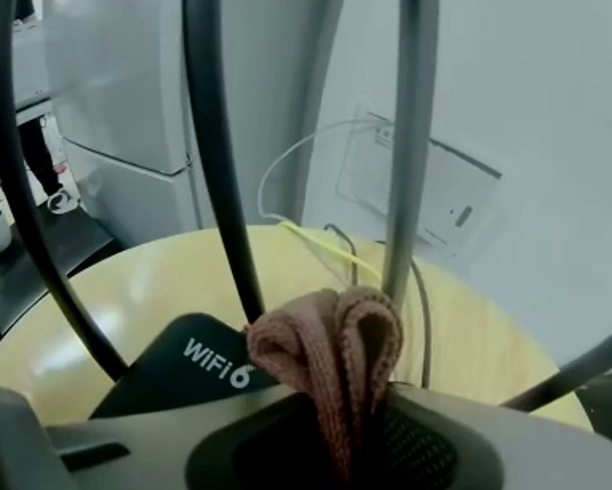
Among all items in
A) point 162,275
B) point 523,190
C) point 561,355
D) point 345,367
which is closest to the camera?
point 345,367

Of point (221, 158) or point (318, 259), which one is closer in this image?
point (221, 158)

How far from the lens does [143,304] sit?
202 mm

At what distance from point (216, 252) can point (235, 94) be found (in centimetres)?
36.3

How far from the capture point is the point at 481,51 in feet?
0.89

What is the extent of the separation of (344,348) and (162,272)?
8.59 inches

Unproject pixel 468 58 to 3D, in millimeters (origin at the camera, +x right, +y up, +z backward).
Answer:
(257, 324, -291)

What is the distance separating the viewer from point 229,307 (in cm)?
21.2

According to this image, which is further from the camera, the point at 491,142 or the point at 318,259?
the point at 491,142

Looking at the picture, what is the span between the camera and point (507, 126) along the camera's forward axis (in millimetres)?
306

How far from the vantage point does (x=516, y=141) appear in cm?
30.6

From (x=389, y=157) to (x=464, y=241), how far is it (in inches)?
9.37

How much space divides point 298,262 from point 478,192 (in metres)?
0.37

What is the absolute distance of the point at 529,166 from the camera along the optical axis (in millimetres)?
309

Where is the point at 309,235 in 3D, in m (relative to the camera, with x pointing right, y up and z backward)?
(0.003, 0.011, -0.284)

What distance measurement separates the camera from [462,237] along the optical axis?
0.43 metres

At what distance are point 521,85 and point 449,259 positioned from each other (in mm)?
385

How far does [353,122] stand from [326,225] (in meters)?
0.27

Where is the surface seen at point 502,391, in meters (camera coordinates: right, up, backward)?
(0.186, -0.144, -0.161)

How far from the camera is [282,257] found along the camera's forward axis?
262 mm

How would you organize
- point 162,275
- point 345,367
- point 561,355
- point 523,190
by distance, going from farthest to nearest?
point 561,355
point 523,190
point 162,275
point 345,367

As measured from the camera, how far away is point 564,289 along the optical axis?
342mm

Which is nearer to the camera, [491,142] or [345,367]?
[345,367]
